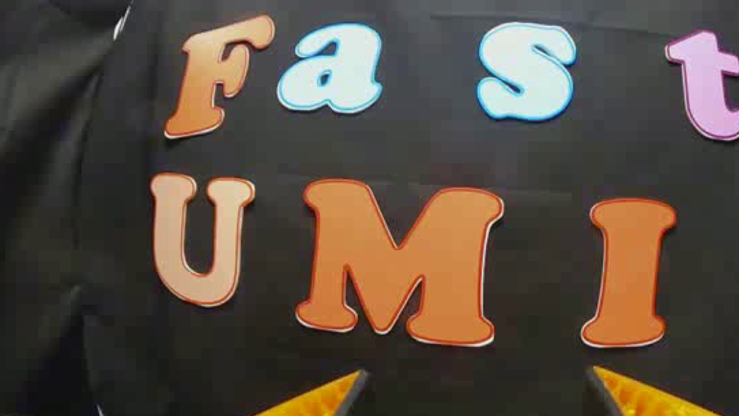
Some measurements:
depth from camera for pixel (678, 371)
(in cm) Roughly is fine.
Answer:
64 cm
Report the point-to-point distance between pixel (523, 143) and pixel (199, 341). (in cm) Roughly is fine.
Answer:
87 cm
Along the viewing direction, how far away is pixel (530, 140), in cm? Roughly is fine.
Answer:
79 cm
